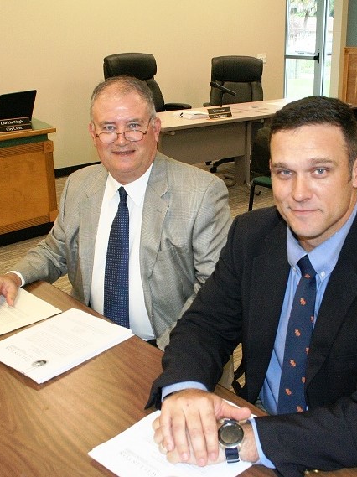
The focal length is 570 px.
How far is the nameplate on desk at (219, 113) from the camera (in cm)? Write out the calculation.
Edges: (207, 113), (231, 111)
True size ≈ 22.4 cm
Size in the image = √((231 - 207)² + (113 - 111)²) = 24 px
Distance from the camera = focal length · true size / size in the image = 570 · 22.4 / 24 = 532.0 cm
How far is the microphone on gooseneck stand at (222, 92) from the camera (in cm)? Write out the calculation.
Edges: (211, 81), (222, 104)
True size ≈ 27.0 cm
Size in the image = √((222 - 211)² + (104 - 81)²) = 25 px
Distance from the camera = focal length · true size / size in the image = 570 · 27.0 / 25 = 615.6 cm
